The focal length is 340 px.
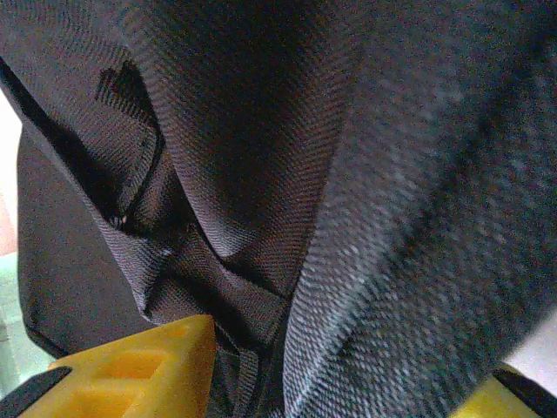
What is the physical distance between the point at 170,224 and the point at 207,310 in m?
0.030

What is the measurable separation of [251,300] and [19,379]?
506 millimetres

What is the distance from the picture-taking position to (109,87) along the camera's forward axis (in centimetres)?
9.8

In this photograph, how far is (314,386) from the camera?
2.64 inches

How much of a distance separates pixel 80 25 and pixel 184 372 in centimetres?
9.7

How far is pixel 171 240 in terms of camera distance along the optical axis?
0.113 meters

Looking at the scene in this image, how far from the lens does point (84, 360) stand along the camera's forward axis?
0.218 ft

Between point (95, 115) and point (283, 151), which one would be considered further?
point (95, 115)

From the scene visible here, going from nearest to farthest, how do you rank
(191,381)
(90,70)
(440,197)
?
(440,197), (191,381), (90,70)

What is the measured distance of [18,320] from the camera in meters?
0.443

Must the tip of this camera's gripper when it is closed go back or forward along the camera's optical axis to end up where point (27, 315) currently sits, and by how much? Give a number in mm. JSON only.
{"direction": "forward", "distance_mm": 187}

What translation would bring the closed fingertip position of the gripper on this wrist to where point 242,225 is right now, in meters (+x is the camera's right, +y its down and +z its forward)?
(-0.011, -0.029, -0.002)

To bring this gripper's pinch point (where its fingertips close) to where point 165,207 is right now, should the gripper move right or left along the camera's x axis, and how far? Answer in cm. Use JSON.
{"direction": "left", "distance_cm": 3.7}

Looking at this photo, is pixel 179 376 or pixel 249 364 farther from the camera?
pixel 249 364

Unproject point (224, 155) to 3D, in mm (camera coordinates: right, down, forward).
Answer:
(-13, -13, 82)

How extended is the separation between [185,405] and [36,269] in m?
0.246

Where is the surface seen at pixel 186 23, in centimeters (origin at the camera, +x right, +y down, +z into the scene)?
(-1.7, -3.5, 6.4)

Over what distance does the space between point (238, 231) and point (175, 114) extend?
3.4cm

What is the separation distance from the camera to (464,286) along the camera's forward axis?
4.7 centimetres

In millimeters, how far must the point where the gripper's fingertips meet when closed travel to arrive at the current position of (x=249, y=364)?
19

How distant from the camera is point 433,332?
4.9 cm

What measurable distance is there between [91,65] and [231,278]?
76 mm

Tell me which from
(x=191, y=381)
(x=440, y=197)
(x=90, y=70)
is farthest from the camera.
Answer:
(x=90, y=70)

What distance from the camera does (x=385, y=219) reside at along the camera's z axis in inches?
1.99

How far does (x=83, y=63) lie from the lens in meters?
0.103

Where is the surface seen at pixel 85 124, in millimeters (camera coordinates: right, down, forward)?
(-66, -29, 118)
